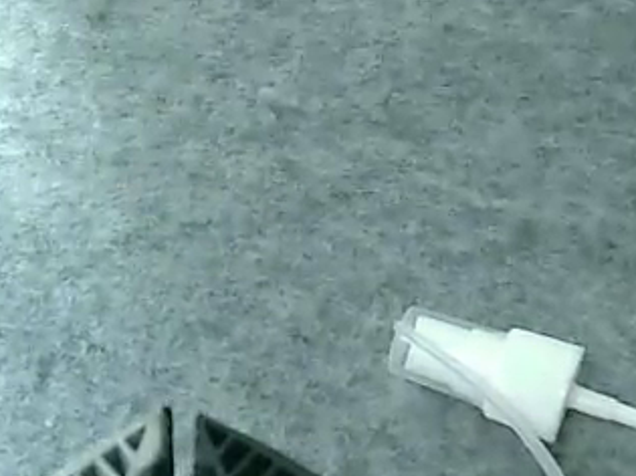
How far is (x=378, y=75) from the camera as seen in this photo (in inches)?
11.49

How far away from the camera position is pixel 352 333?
0.23 meters

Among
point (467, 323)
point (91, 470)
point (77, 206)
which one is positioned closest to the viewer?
point (91, 470)

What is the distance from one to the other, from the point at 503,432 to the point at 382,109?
0.11m

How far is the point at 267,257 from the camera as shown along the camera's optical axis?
251 millimetres

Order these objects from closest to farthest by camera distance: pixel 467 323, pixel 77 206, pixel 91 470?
pixel 91 470 → pixel 467 323 → pixel 77 206

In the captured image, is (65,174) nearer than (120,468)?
No

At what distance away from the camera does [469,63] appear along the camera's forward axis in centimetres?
29.2

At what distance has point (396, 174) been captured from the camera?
26.6 centimetres

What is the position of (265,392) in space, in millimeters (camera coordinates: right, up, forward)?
(-13, -39, 226)

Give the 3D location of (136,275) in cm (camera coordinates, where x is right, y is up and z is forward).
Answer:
(-5.1, -1.0, 25.0)

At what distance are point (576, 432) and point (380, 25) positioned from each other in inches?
6.01

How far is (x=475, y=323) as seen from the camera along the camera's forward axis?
0.717 ft

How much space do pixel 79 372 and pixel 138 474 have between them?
0.419 feet

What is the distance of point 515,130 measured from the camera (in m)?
0.27

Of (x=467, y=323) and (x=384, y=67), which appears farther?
(x=384, y=67)

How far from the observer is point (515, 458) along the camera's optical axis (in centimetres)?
21.1

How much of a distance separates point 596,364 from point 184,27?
177 millimetres

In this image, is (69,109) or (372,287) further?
(69,109)

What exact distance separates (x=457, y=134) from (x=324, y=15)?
0.230 feet

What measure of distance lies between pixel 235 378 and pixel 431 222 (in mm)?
71

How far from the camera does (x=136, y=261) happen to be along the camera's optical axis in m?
0.25

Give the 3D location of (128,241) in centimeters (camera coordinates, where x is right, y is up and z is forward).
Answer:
(-5.4, -0.1, 25.8)
